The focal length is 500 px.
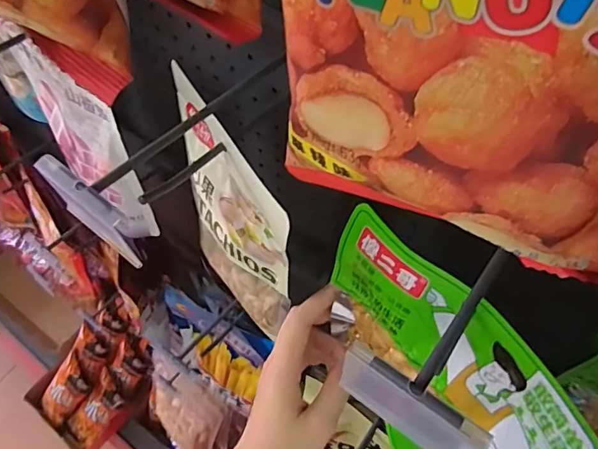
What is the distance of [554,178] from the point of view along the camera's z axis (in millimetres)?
101

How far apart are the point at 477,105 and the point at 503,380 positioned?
0.201m

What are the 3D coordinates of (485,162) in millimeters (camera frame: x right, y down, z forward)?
(40, -13, 106)

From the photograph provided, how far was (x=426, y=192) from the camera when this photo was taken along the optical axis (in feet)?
0.398

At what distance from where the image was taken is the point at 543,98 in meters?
0.090

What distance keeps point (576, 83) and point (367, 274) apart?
0.221 m

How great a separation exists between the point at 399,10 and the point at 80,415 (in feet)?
4.078

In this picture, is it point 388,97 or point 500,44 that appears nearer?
point 500,44

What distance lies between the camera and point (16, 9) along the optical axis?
6.13 inches

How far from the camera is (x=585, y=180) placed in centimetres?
9.8

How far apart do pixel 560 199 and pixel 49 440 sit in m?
1.548

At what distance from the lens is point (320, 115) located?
0.123 metres

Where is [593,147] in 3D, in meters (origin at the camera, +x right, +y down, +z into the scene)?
(0.055, -0.014, 0.093)

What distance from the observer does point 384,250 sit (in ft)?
0.929

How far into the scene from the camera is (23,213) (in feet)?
2.722

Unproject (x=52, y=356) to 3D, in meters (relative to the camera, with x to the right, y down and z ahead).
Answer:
(-0.599, 0.320, 1.206)

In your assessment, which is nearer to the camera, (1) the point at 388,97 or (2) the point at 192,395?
(1) the point at 388,97

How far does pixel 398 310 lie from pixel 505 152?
7.92 inches

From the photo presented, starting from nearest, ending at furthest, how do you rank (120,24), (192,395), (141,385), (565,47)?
1. (565,47)
2. (120,24)
3. (192,395)
4. (141,385)

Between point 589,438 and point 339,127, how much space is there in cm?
18.6

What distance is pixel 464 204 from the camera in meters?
0.117

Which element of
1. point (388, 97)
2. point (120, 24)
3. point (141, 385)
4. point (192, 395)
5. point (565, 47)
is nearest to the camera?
point (565, 47)

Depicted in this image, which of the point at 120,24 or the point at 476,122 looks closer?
the point at 476,122
